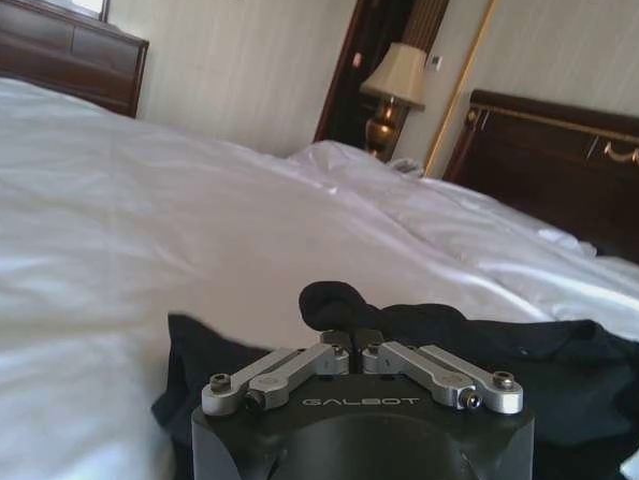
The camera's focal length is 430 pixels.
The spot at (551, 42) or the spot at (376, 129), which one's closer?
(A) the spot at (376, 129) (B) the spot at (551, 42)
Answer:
(B) the spot at (551, 42)
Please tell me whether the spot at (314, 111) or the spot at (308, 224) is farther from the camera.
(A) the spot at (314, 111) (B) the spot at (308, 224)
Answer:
(A) the spot at (314, 111)
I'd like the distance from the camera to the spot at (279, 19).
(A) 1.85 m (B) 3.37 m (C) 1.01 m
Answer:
(B) 3.37 m
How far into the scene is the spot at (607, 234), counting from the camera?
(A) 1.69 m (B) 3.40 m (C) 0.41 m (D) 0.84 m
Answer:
(A) 1.69 m
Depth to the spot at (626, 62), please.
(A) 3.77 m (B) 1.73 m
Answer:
(B) 1.73 m
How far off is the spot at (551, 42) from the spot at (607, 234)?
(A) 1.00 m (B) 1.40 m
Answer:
(A) 1.00 m
